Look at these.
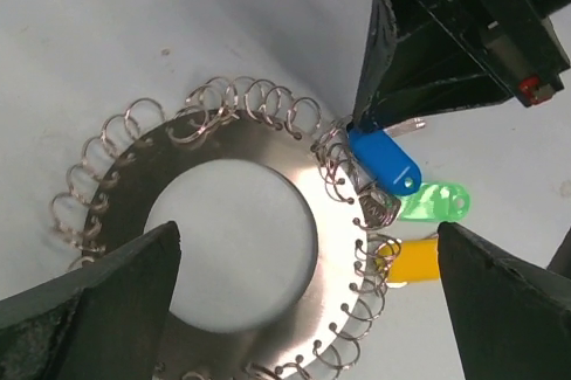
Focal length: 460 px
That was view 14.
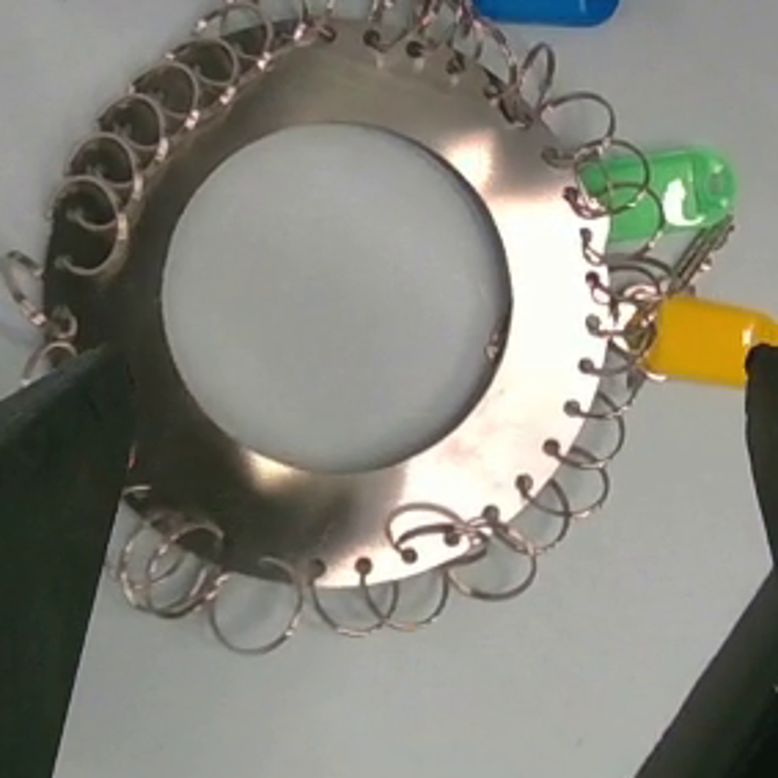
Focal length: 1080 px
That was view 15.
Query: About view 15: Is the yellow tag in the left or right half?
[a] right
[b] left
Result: [a]
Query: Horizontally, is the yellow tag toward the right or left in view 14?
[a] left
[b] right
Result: [b]
